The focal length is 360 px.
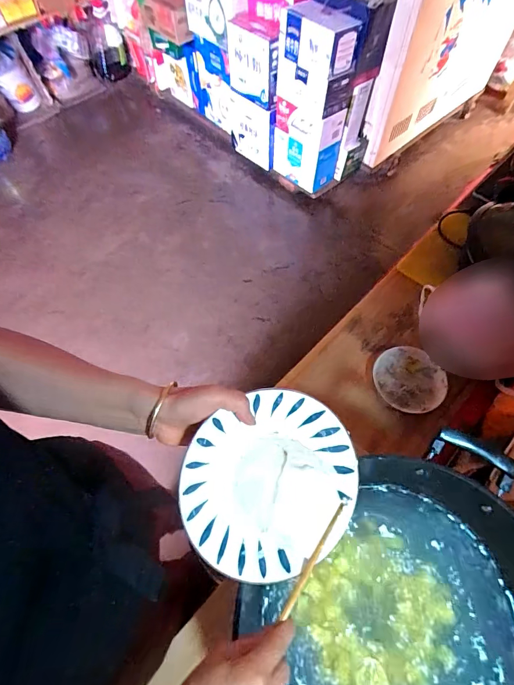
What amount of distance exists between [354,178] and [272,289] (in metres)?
1.00

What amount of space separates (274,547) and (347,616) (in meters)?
0.17

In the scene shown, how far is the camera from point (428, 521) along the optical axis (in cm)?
50.3

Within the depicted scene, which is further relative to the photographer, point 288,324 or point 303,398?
point 288,324

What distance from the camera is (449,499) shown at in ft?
1.68

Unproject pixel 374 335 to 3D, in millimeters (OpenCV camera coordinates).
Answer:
(345, -20, 1055)

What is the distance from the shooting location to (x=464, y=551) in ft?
1.59

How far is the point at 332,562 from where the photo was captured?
1.586 feet

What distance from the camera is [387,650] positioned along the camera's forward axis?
44.1cm

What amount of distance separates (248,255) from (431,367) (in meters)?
1.32

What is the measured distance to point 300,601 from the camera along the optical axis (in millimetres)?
460

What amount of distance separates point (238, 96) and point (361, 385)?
188.6cm

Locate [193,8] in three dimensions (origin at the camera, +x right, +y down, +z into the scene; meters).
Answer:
(-0.357, -1.893, 2.041)

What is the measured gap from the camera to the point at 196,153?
256.1 centimetres

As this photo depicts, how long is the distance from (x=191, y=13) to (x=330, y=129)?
1214 mm

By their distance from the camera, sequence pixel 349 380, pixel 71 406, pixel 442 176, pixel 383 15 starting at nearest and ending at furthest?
pixel 71 406
pixel 349 380
pixel 383 15
pixel 442 176

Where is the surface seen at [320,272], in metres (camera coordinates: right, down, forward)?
(0.319, -0.355, 1.823)

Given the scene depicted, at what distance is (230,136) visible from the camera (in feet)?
7.68

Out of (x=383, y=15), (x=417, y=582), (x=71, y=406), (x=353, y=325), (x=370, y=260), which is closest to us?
(x=71, y=406)

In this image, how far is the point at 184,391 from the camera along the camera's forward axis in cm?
36.5

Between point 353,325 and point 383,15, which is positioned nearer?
point 353,325

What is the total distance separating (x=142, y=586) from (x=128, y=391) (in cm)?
19.5

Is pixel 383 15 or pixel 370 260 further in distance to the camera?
pixel 370 260
